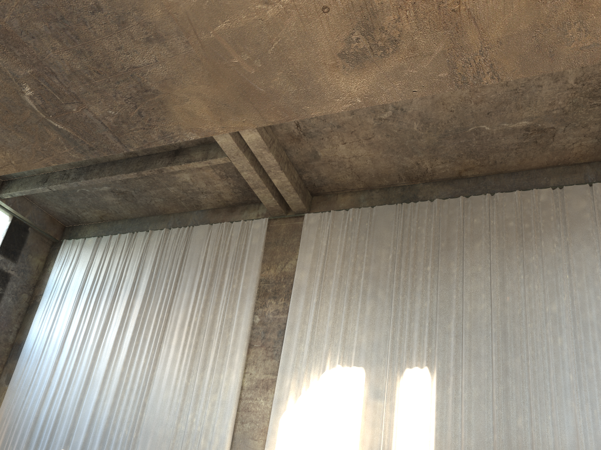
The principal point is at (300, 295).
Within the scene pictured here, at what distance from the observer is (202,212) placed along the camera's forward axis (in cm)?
1556

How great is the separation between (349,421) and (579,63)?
345 inches

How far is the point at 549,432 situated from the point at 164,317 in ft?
31.8

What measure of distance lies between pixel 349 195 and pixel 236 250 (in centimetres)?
339

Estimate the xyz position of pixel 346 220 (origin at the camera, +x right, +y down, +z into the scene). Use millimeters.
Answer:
(1179, -1897, 13195)

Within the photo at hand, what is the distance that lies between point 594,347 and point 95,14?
9.80 meters

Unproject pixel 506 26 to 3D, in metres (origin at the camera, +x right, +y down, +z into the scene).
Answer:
(1.19, -1.56, 2.99)

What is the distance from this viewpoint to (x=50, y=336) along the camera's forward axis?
15.4 metres

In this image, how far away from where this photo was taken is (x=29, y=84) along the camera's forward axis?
396 cm

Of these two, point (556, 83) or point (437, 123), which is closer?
point (556, 83)

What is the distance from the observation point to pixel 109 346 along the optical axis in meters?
14.4

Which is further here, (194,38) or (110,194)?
(110,194)

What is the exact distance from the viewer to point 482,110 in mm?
10634

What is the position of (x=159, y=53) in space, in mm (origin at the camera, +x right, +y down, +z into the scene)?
(-963, -1651, 3518)

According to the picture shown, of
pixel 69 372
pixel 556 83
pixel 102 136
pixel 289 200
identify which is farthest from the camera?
pixel 69 372

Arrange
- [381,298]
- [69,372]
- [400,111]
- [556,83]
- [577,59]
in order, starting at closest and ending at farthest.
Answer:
[577,59] < [556,83] < [400,111] < [381,298] < [69,372]

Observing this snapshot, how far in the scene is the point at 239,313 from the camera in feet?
43.2

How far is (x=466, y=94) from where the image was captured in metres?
10.3

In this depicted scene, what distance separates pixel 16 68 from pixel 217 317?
987 cm

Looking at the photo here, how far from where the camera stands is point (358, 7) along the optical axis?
9.89 feet

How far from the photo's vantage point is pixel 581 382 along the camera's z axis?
9.55m

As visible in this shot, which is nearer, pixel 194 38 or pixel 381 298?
pixel 194 38

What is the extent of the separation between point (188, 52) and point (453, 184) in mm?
10277
